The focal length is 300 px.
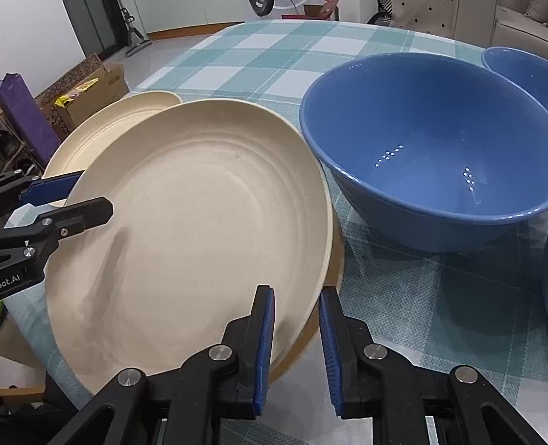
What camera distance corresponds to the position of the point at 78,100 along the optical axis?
0.957 meters

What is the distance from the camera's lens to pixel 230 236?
0.562 ft

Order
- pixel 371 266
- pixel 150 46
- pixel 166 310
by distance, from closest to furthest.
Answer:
1. pixel 166 310
2. pixel 371 266
3. pixel 150 46

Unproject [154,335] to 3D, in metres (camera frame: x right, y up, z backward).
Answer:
(-0.069, -0.064, -0.153)

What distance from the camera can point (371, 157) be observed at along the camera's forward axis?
8.15 inches

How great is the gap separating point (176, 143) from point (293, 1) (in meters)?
1.699

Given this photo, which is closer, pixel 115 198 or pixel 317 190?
pixel 317 190

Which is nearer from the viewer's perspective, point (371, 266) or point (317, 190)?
point (317, 190)

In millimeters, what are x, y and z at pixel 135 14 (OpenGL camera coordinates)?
(-1270, 1829, -1983)

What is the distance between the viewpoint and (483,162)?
18.0cm

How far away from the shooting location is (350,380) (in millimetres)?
69

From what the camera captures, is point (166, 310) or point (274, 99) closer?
point (166, 310)

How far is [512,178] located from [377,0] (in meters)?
2.104

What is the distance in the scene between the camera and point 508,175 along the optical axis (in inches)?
6.11

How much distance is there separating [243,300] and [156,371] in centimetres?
6.7

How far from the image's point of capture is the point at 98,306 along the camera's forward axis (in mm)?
169

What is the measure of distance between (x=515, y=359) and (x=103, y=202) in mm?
283

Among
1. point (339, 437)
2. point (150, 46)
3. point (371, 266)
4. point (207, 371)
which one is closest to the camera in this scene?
point (207, 371)

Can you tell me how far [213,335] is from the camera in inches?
5.75

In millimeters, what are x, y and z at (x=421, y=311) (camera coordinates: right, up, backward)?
(90, -55, -163)

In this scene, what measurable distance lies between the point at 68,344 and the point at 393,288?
0.701ft

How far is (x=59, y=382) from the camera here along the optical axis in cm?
16.2

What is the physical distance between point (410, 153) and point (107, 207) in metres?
0.223
